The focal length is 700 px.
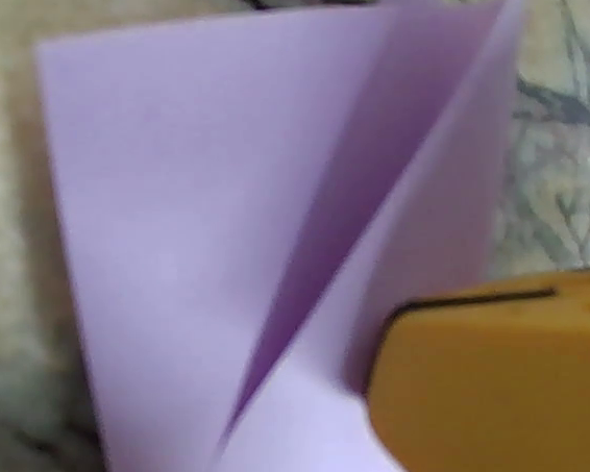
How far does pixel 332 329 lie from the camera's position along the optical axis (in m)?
0.088

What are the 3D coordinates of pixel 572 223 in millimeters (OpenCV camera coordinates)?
(68, -4, 160)

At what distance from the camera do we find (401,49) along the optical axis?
0.091m

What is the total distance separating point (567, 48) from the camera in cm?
15.2

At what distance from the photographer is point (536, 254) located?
145 millimetres

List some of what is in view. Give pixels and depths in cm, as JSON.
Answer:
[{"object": "paper plane", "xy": [168, 215], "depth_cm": 7.2}]

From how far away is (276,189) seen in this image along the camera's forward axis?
0.081 meters

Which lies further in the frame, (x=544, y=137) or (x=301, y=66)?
(x=544, y=137)

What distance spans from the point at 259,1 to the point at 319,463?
0.198ft

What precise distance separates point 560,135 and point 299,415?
0.100 metres

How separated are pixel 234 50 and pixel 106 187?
2.1 cm

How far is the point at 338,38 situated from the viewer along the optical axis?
0.085 meters

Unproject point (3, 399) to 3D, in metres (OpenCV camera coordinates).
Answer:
(-0.029, 0.016, 0.063)

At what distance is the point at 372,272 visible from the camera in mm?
90

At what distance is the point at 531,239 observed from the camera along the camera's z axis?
0.142 m

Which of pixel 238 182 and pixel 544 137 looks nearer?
pixel 238 182

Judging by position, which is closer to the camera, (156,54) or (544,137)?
(156,54)
